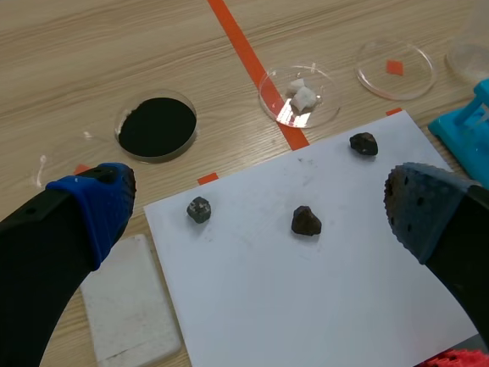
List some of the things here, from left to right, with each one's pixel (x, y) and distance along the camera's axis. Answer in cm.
clear petri dish: [77, 154]; 35.0 cm
petri dish with black powder: [158, 125]; 36.0 cm
dark rock: [199, 209]; 29.4 cm
clear petri dish: [275, 98]; 37.8 cm
white stone: [297, 84]; 37.1 cm
dark rock: [304, 222]; 29.3 cm
white stone: [305, 97]; 36.1 cm
dark rock: [364, 143]; 32.8 cm
clear petri dish: [391, 69]; 39.4 cm

